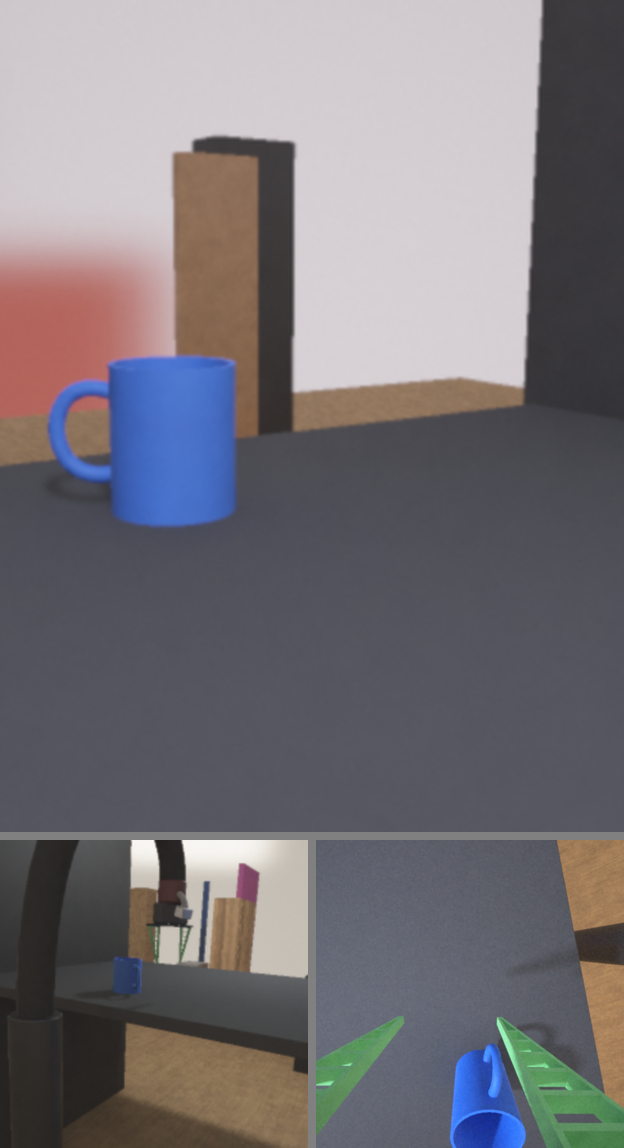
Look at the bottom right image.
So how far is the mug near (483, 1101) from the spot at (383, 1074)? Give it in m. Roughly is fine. 0.17 m
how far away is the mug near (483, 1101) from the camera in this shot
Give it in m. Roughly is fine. 0.15 m
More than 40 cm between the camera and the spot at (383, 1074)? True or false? false
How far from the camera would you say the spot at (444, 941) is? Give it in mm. 186 mm
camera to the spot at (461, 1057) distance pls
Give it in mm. 229 mm
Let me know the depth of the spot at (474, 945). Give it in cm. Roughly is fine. 19 cm
